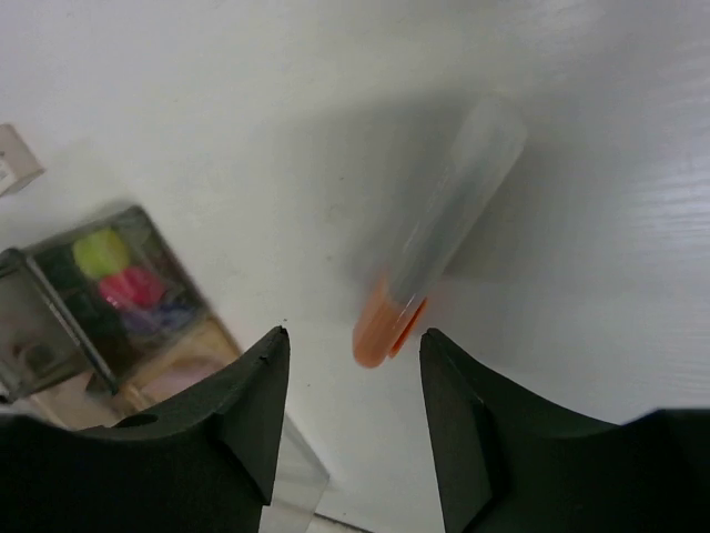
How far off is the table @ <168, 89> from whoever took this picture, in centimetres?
18.0 centimetres.
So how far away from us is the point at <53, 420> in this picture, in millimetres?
312 millimetres.
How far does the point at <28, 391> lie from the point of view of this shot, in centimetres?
29.9 centimetres.
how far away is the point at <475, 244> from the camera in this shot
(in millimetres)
155 millimetres.
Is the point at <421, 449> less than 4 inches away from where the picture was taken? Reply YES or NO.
NO.
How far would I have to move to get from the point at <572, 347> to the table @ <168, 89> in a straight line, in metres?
0.191 metres.
